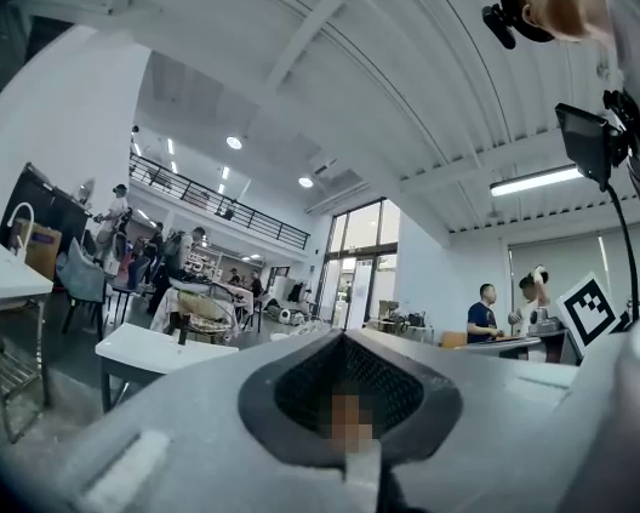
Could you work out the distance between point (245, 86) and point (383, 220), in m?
Approximately 4.98m
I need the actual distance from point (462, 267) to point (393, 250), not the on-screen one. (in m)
Approximately 1.95m
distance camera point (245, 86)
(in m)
Approximately 1.13m
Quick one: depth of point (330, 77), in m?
Approximately 1.12m
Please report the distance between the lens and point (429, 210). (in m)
Approximately 2.61m
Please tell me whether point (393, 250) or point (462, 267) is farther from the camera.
Point (393, 250)
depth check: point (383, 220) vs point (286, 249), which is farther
Point (286, 249)
